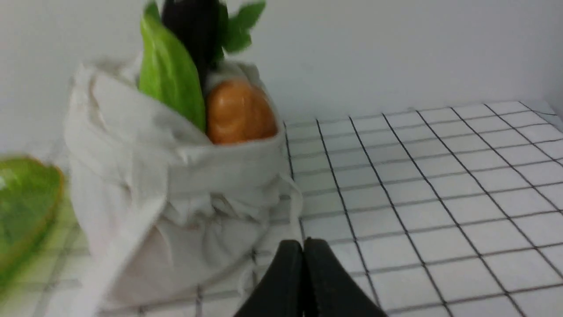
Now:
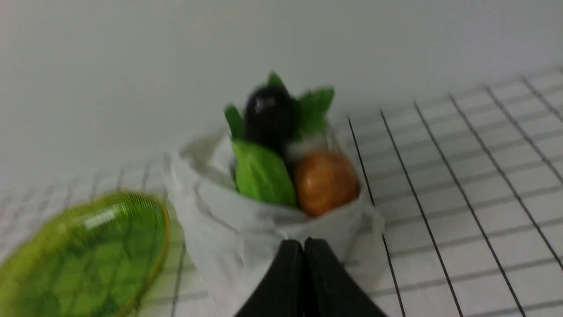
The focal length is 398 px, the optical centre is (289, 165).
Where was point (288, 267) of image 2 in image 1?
on the gripper
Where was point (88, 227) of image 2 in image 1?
out of view
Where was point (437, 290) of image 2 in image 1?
hidden
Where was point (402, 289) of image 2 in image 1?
hidden
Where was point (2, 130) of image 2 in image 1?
out of view
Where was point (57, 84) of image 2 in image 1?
out of view
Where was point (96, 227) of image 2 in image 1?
out of view
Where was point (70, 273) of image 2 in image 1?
out of view
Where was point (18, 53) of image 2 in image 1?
out of view
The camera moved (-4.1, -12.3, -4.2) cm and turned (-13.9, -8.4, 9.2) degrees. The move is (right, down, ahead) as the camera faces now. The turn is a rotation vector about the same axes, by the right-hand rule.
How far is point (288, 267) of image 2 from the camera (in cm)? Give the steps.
In image 1: it moves with the camera, so can't triangulate
Depth by eye: about 9.6 cm
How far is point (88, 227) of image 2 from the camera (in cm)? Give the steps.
In image 1: out of view, so can't triangulate
Depth by eye: about 58.4 cm
